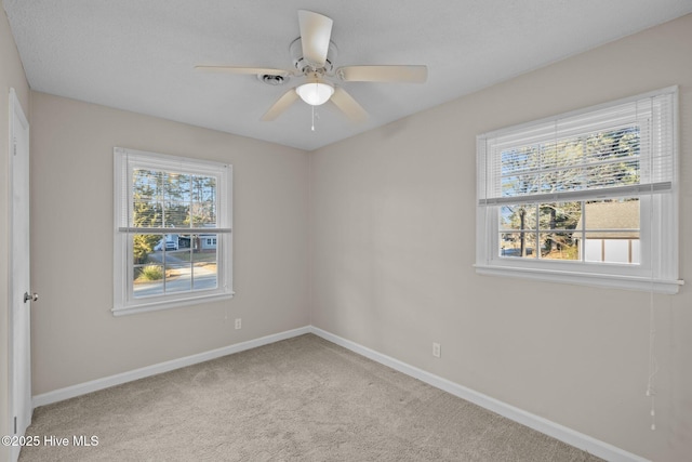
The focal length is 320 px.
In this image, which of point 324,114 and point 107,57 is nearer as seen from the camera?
point 107,57

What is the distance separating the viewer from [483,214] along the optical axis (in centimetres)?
251

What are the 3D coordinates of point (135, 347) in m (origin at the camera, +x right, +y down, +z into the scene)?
(-1.92, 1.06, 2.94)

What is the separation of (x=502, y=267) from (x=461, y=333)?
2.19 feet

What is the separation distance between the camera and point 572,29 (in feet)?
5.83

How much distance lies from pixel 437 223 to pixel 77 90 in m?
3.05

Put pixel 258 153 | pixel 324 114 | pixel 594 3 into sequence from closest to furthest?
1. pixel 594 3
2. pixel 324 114
3. pixel 258 153

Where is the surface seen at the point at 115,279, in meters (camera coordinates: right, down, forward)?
(-2.02, 0.43, 2.82)

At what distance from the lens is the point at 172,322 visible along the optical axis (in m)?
3.17

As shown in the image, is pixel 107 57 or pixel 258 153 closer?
pixel 107 57

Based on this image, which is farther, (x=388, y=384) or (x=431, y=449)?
(x=388, y=384)

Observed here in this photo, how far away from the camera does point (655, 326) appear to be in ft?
5.77

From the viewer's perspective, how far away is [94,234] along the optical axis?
8.95 ft

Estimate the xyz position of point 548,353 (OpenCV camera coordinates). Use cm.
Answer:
(136, 82, 216)

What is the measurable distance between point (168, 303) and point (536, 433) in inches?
127

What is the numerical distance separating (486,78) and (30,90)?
3.39 m

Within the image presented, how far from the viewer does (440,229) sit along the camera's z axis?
9.20ft

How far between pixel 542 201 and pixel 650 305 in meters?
0.81

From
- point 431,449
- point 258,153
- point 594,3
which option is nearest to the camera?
point 594,3

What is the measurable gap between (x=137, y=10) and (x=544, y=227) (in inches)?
107

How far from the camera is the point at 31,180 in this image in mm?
2436

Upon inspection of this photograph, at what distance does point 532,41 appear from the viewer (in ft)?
6.18

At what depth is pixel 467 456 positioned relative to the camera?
6.47ft
